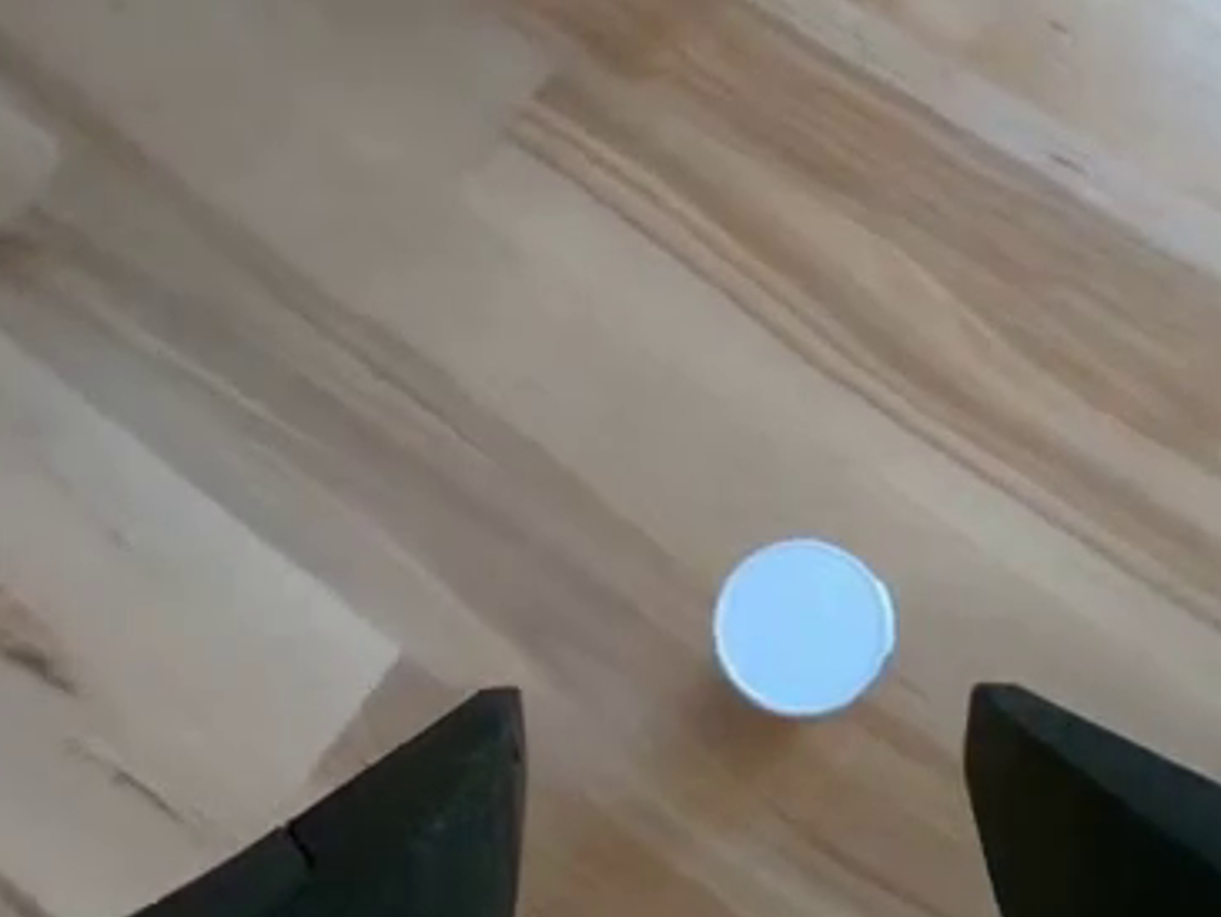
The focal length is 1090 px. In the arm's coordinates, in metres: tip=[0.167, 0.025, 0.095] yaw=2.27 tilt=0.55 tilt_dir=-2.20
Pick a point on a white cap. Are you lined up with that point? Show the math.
White cap: at (807, 597)
Spot straight below the gripper: (782, 725)
Offset right in the picture ≈ 0.005 m
Offset up in the picture ≈ 0.020 m
Picture right, in the arm's axes = (cos(yaw), sin(yaw)) = (cos(2.27), sin(2.27)) = (-0.644, 0.765)
Picture up, in the arm's axes = (-sin(yaw), cos(yaw)) = (-0.765, -0.644)
Move = offset right × picture right + offset up × picture up = 0.005 × (-0.644, 0.765) + 0.020 × (-0.765, -0.644) = (-0.019, -0.009) m
New position = tip + move = (0.167, 0.025) + (-0.019, -0.009) = (0.148, 0.016) m
Distance to move = √((-0.019)² + (-0.009)²) = 0.021 m
Lined up (within 0.02 m)? 0.021 ≥ 0.02, so no
